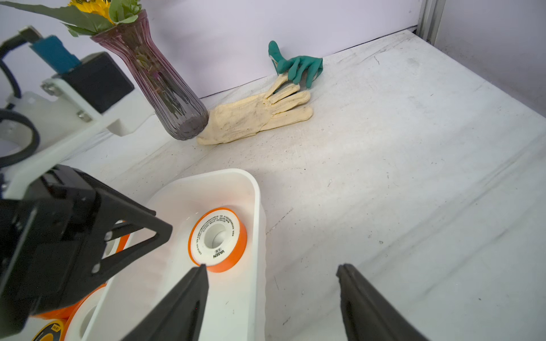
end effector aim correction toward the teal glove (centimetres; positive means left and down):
(-6.2, -9.0)
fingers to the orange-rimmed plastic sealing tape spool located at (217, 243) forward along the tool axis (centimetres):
11.6
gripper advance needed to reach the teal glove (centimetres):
39.5
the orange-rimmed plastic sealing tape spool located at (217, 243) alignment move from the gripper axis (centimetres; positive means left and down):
(6.9, 10.4)
